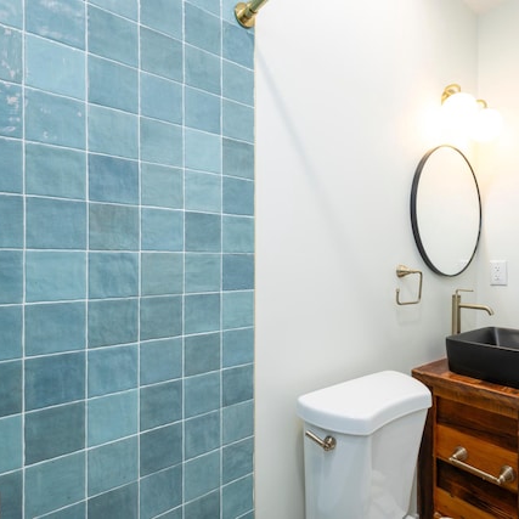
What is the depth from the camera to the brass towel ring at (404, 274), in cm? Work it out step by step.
Edges: (406, 266), (406, 305)
Real span across the line of sight ≈ 16.0 cm
Span in pixels = 305 - 266 = 39 px
Focal length ≈ 370 px
Distance = focal length · real span / span in pixels = 370 · 16.0 / 39 = 151.8 cm
